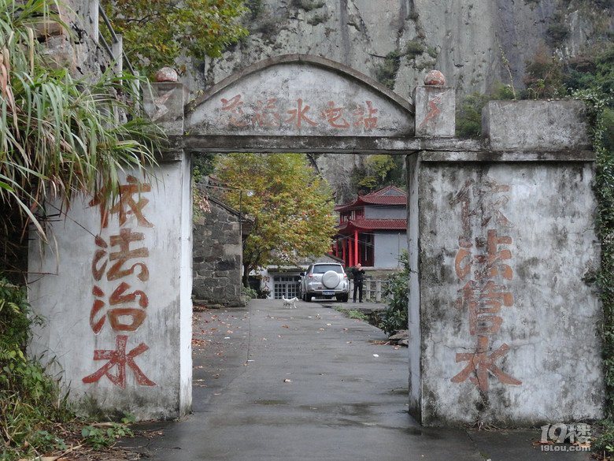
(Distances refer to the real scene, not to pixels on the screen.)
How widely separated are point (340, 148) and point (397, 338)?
22.1ft

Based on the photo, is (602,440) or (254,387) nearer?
(602,440)

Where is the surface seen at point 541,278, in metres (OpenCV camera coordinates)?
(2.22, 0.45, 6.22)

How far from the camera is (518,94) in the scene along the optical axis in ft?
170

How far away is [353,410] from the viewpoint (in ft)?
22.4

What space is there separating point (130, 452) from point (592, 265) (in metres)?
4.45

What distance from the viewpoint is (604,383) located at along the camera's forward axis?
6.12m

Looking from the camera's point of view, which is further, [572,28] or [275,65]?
[572,28]

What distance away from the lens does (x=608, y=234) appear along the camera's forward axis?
623 centimetres

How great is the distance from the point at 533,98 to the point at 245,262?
20.9 meters

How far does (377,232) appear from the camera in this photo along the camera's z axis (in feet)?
146

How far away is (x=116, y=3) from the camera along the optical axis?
13.5 meters

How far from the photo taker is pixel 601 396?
6.10 m

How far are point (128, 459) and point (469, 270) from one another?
11.2 ft

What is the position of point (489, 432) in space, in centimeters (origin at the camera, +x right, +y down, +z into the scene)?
(165, 183, 596)

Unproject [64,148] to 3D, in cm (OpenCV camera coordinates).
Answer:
(-194, -66, 527)

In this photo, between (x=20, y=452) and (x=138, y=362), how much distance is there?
1473 millimetres

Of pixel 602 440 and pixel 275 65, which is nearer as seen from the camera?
pixel 602 440

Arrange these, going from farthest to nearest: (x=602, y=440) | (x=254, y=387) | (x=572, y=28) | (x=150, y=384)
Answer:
(x=572, y=28)
(x=254, y=387)
(x=150, y=384)
(x=602, y=440)

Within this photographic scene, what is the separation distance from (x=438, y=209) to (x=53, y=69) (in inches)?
145

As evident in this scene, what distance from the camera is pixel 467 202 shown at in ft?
20.6

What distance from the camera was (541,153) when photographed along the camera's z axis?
622 cm

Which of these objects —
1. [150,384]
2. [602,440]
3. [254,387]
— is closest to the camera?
[602,440]
